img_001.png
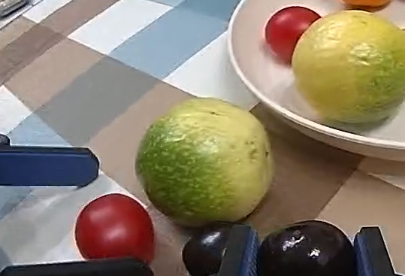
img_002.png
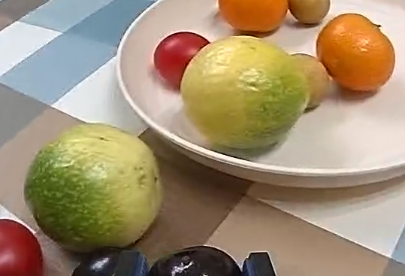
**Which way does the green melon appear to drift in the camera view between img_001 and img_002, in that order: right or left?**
Left.

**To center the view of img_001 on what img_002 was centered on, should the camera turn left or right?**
Right.

